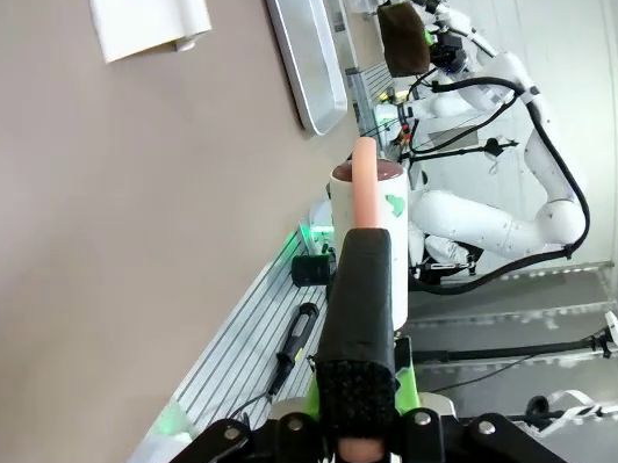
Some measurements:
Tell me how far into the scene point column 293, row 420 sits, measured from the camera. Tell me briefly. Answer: I'd estimate 9.9 cm.
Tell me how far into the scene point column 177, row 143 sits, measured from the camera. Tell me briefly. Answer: I'd estimate 46.8 cm.
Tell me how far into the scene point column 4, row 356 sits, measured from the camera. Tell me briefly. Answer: I'd estimate 24.9 cm.
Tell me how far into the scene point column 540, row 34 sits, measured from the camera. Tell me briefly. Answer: I'd estimate 293.6 cm.
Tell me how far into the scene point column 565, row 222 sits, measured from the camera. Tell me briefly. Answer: I'd estimate 82.2 cm.
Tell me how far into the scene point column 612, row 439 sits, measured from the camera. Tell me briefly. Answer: I'd estimate 222.8 cm.
